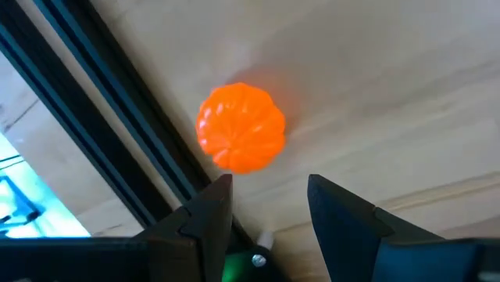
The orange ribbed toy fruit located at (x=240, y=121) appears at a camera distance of 13 cm.
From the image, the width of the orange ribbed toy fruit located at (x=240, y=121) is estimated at 5 cm.
